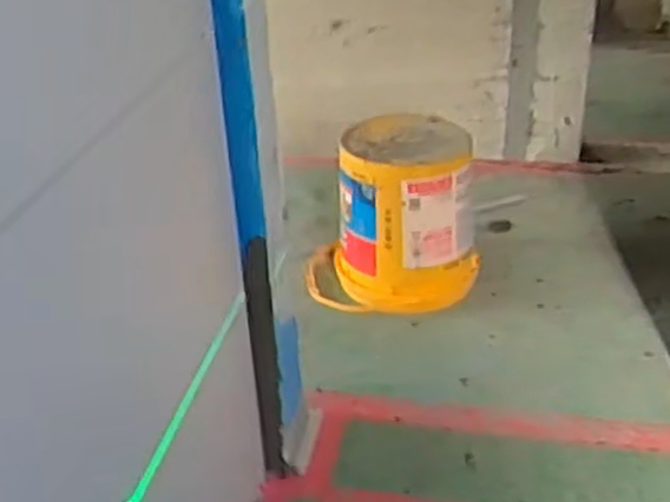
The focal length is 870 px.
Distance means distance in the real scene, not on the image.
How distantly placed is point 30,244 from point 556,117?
69.57 inches

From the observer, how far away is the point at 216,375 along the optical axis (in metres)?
1.298

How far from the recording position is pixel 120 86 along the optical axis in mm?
909

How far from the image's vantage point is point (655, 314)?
1.761 m

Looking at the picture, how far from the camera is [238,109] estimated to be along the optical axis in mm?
1131

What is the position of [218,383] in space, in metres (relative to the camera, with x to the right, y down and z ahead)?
(-0.176, 0.201, 1.311)

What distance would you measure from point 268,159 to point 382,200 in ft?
1.775

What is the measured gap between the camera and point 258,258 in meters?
1.272

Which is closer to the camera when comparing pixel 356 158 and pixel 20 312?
pixel 20 312

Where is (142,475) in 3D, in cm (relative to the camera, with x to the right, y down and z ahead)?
(-20.5, 23.9, 91.4)

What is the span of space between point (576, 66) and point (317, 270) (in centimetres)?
87.9

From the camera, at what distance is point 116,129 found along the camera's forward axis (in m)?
0.900

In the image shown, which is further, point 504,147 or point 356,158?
point 504,147

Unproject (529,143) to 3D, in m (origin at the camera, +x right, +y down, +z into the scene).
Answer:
(0.529, -0.295, 2.405)

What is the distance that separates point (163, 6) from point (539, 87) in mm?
1594

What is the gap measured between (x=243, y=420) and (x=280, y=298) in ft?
0.661

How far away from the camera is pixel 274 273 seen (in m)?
1.311

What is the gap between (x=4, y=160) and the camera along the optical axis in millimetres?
883

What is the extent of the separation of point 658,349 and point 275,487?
74.7 cm

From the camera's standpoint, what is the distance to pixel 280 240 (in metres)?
1.295

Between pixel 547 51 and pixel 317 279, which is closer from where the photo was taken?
pixel 317 279

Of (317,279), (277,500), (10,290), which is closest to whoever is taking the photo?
(10,290)

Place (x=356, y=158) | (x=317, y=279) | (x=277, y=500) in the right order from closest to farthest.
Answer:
(x=277, y=500), (x=356, y=158), (x=317, y=279)
